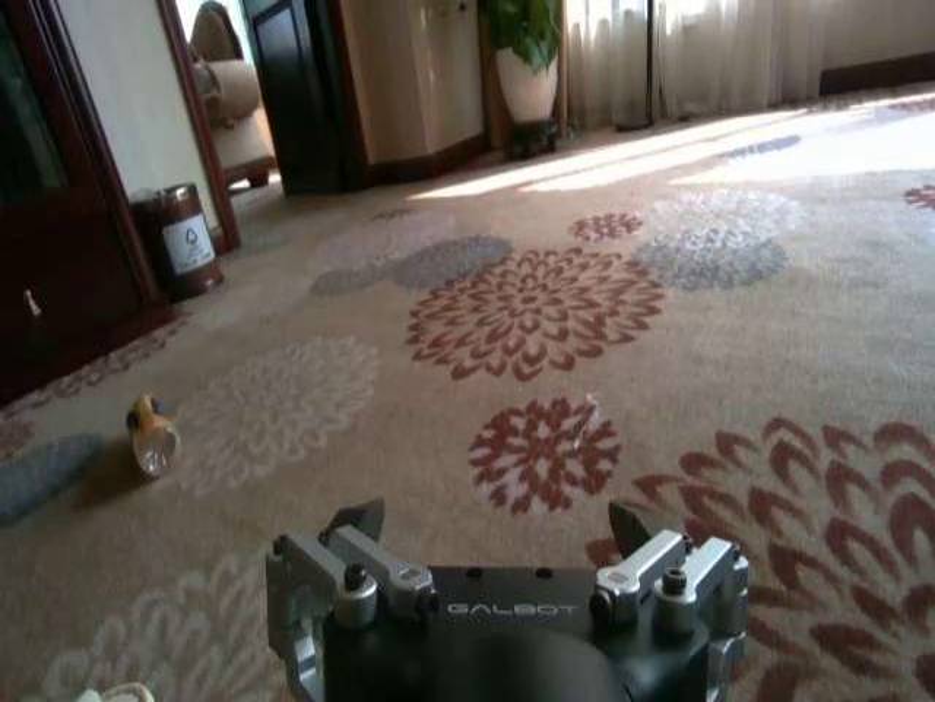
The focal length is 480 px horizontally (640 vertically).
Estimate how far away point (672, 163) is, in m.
1.845
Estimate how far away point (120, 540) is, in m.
0.681
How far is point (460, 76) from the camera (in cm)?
278.9
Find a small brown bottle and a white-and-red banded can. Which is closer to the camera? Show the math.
Small brown bottle: pixel (151, 436), depth ≈ 77.9 cm
White-and-red banded can: pixel (186, 240), depth ≈ 157.3 cm
Compare the depths: 77.9 < 157.3
Closer to the camera: small brown bottle
